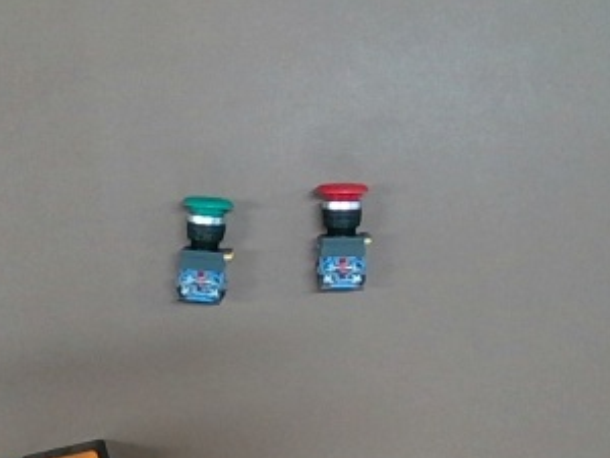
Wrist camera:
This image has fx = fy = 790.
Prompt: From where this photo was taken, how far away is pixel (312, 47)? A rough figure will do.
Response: Around 610 millimeters

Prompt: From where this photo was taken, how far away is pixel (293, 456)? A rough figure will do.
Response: Around 623 millimeters

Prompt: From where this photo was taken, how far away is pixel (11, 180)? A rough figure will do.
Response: Around 605 millimeters

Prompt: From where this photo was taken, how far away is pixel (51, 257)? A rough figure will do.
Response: Around 609 millimeters

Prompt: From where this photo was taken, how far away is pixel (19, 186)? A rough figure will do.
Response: Around 606 millimeters

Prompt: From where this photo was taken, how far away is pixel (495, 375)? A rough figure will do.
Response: Around 626 millimeters

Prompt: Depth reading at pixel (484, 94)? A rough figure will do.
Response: Around 617 millimeters

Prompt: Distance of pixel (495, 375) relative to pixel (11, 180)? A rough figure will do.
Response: Around 410 millimeters

